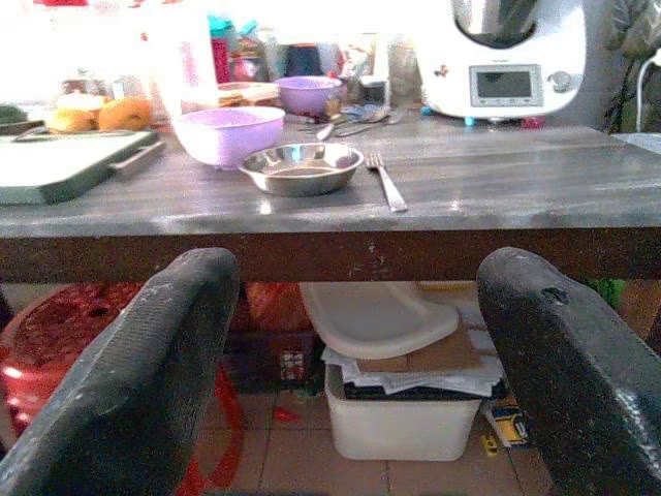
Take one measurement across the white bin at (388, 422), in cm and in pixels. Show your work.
Real size: about 31.3 cm
Opposite edges: (329, 408), (466, 441)
Size in pixels = sqrt((466 - 329)^2 + (441 - 408)^2) = 141 px
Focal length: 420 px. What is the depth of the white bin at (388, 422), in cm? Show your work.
Distance from the camera = focal length * real size / size in pixels = 420 * 31.3 / 141 = 93.2 cm
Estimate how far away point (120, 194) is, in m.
0.505
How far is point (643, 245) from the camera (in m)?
0.410
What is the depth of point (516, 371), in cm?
8.3
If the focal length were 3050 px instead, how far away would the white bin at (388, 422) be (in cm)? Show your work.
Distance from the camera = focal length * real size / size in pixels = 3050 * 31.3 / 141 = 677.1 cm
